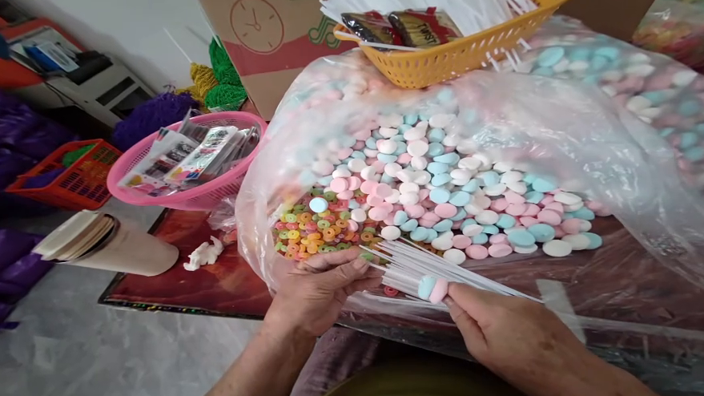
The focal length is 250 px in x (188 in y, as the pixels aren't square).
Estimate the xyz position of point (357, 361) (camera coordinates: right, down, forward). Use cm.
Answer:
(0.7, 29.0, 31.7)

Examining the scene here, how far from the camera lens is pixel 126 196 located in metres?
0.378

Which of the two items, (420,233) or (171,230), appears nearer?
(420,233)

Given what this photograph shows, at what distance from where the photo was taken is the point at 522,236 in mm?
312

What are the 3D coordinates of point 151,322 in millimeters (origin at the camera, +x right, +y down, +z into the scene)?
(-899, 739, 1027)

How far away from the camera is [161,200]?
37.7cm

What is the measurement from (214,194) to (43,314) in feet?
6.495

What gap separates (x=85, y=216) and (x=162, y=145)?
19.5 cm

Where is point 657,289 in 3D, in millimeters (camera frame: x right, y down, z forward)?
(291, 117, 248)

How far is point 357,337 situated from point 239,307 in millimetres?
175

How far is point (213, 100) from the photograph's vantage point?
159.5 centimetres

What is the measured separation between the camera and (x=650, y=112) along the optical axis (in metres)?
0.332

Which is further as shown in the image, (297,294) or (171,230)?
(171,230)

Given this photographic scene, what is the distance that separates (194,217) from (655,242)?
616mm

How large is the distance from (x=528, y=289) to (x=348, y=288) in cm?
21.0

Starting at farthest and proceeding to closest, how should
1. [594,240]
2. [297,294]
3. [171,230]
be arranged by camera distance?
1. [171,230]
2. [594,240]
3. [297,294]

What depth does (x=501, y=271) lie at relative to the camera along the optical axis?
12.20 inches

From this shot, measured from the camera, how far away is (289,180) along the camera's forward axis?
0.351m

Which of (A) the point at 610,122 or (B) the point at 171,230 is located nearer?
(A) the point at 610,122

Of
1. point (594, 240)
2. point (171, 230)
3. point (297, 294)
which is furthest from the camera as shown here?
point (171, 230)

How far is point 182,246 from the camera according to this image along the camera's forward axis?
1.382 ft

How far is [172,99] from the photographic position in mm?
1718

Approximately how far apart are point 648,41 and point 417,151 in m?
0.449
